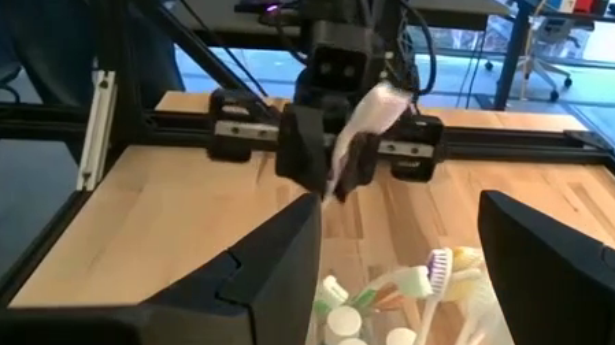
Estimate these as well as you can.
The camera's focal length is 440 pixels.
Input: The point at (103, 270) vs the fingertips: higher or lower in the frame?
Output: Lower.
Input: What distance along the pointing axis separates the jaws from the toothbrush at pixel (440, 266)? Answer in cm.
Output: 11.9 centimeters.
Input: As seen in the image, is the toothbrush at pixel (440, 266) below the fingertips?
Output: Yes.
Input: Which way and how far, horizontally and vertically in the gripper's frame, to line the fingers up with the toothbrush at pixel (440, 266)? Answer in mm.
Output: Right by 33 millimeters and down by 109 millimeters.
